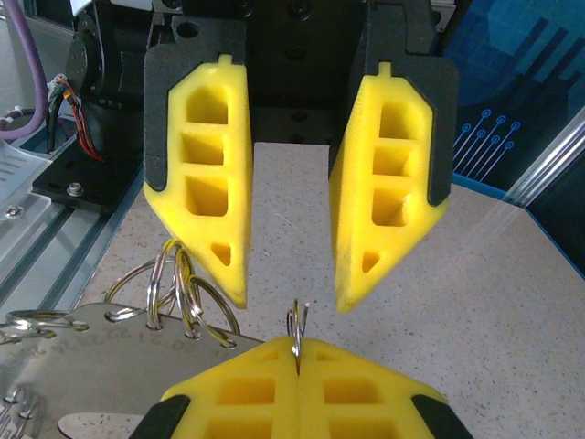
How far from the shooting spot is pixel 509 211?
71.4 cm

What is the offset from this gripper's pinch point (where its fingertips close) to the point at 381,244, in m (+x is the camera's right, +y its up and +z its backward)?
(0.021, 0.029, 0.000)

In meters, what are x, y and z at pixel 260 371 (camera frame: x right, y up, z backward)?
(-0.007, -0.030, -0.073)

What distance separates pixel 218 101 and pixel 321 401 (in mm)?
76

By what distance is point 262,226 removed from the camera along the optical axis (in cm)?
39.9

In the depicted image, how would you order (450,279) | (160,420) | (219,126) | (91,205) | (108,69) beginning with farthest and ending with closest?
(450,279)
(91,205)
(108,69)
(219,126)
(160,420)

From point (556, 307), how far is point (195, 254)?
58.2cm

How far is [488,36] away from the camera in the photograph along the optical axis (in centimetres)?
62.0

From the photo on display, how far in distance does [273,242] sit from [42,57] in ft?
1.435

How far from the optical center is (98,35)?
283 millimetres

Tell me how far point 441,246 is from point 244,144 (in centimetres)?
47.6

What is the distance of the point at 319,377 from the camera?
71 mm

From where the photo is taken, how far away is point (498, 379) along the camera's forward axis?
35.6 centimetres

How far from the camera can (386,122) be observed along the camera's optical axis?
99 mm

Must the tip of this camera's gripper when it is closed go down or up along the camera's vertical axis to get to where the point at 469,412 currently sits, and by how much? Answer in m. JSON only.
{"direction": "down", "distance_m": 0.133}

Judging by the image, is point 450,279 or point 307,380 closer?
point 307,380

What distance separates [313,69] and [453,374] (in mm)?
329

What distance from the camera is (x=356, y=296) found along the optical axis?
0.306 feet

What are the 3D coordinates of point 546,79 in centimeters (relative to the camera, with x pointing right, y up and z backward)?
(47.4, 27.1, -66.5)

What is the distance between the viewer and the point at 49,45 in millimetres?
533

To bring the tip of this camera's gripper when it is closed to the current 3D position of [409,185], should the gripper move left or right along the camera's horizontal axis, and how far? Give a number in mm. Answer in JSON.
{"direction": "right", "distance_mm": 29}

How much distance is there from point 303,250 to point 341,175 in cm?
28.2

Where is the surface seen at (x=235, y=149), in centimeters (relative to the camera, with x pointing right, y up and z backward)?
(-1.5, 1.9, -9.2)

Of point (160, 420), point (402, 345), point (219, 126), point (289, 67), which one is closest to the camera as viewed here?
point (160, 420)

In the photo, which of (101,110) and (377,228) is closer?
(377,228)

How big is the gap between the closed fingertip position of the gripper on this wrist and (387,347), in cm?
26.8

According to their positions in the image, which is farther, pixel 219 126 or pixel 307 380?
pixel 219 126
